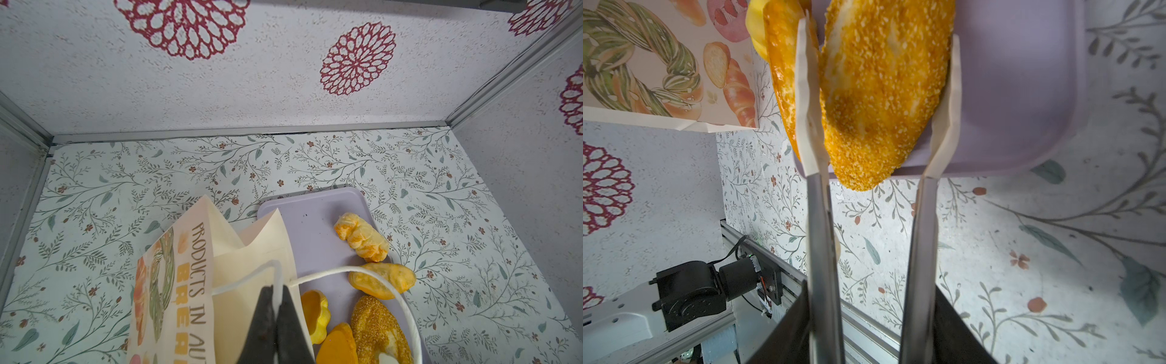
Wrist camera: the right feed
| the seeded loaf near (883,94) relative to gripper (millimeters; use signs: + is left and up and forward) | [-7, +75, +57] |
